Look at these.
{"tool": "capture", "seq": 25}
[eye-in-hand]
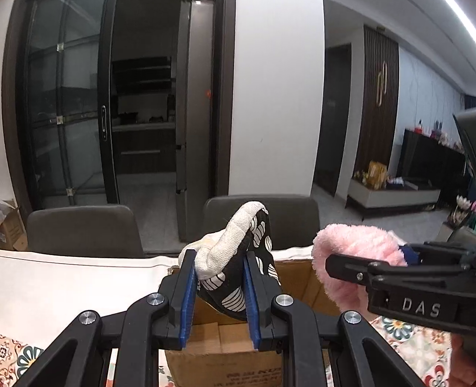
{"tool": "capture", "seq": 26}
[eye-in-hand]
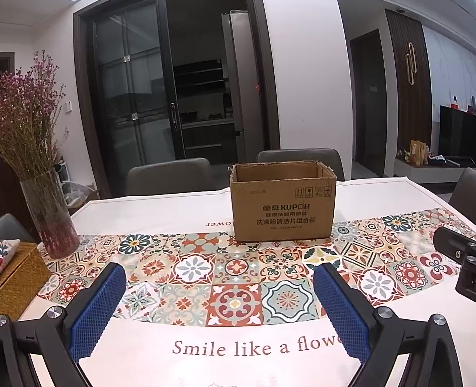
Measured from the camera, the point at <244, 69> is 1605 mm away.
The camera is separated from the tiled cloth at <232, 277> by 426 mm.
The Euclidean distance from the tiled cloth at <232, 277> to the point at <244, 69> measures 1638 mm.
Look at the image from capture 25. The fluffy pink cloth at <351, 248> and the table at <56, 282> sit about 593 mm from each other.
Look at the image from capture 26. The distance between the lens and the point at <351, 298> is 77 mm.
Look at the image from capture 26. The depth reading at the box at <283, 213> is 491 mm.
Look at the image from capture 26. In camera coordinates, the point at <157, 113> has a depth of 1626 mm.
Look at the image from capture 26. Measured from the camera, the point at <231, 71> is 1644 mm away.
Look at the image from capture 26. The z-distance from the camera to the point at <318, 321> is 305 mm.
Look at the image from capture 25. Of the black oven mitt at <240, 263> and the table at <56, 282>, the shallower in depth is the black oven mitt.
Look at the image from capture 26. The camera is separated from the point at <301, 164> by 594 mm.
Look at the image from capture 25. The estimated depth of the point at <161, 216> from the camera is 2180 mm.
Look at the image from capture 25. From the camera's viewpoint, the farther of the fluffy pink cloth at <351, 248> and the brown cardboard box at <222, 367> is the brown cardboard box.
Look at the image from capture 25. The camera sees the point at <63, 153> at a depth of 1160 mm.
